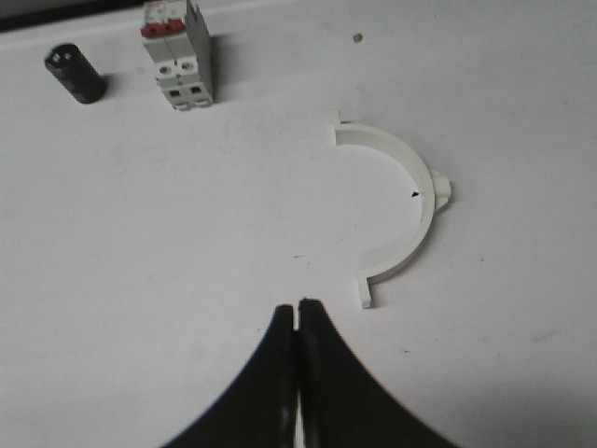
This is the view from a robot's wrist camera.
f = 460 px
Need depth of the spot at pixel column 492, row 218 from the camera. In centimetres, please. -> 32.2 centimetres
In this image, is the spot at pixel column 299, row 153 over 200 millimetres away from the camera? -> yes
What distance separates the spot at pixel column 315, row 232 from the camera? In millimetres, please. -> 334 millimetres
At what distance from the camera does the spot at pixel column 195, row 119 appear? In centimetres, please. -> 39.0 centimetres
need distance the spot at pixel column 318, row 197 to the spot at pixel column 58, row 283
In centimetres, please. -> 20.3 centimetres
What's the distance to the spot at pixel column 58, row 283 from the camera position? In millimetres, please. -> 343 millimetres
